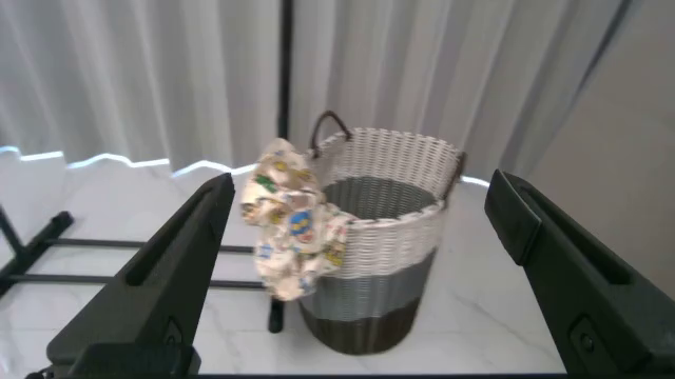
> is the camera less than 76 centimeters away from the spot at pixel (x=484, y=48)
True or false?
false
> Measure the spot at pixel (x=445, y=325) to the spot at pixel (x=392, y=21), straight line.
101 centimeters
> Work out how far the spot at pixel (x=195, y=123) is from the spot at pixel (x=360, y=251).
107 centimeters
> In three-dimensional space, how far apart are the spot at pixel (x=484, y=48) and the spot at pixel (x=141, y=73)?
130 centimeters
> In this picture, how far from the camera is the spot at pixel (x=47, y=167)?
131 centimeters
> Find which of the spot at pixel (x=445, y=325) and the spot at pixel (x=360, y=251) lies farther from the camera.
the spot at pixel (x=445, y=325)
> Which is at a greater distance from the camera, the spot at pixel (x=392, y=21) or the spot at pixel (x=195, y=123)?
the spot at pixel (x=195, y=123)
